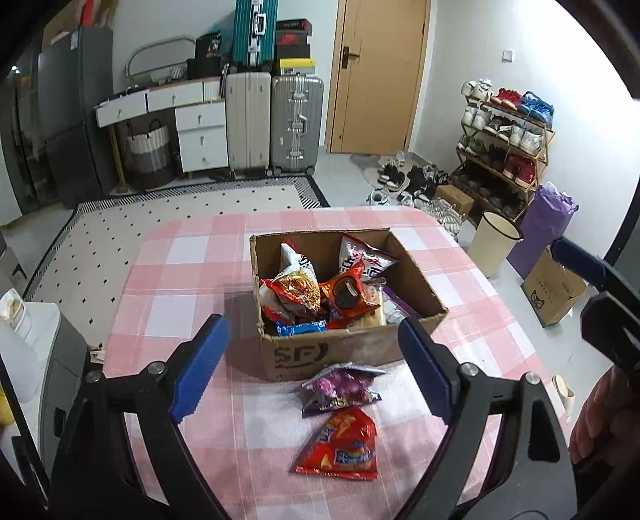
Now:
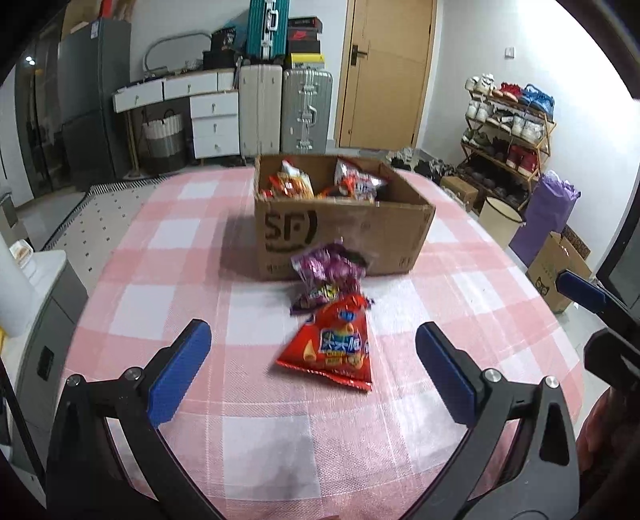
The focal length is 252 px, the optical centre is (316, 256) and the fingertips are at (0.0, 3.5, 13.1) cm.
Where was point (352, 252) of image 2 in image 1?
[362, 370]
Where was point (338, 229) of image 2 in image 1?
[349, 349]
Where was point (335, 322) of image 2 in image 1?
[348, 447]
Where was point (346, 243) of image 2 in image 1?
[356, 362]
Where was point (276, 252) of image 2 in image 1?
[285, 368]
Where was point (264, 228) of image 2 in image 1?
[273, 357]
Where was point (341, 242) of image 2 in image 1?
[352, 364]
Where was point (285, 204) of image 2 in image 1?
[295, 340]
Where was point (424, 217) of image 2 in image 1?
[436, 322]
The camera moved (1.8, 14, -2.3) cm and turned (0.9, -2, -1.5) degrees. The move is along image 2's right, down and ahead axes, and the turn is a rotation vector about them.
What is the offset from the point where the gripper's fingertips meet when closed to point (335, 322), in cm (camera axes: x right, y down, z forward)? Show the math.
Match in image 1: (348, 447)
Lens distortion: too large to triangulate
Depth by eye ≈ 24.5 cm
Right of the camera = (x - centre x) * depth / focal length = (335 - 316) * 24.5 / 252 = 1.8 cm
Down from the camera = (y - centre y) * depth / focal length = (322 - 256) * 24.5 / 252 = 6.4 cm
Offset = (right, down, depth) - fingertips = (1.8, 6.4, 24.5) - (0.0, 3.5, 13.1) = (1.8, 2.9, 11.4) cm
Is that point where the fingertips would close? no
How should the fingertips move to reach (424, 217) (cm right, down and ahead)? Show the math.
Match in image 1: (436, 322)
Lens distortion: too large to triangulate
Depth by eye ≈ 27.9 cm
Right of the camera ≈ 12.9 cm
Down from the camera ≈ -4.8 cm
Offset = (right, down, depth) - fingertips = (12.9, -4.8, 27.9) - (0.0, 3.5, 13.1) = (12.9, -8.3, 14.8) cm
Is that point where the fingertips would close? no
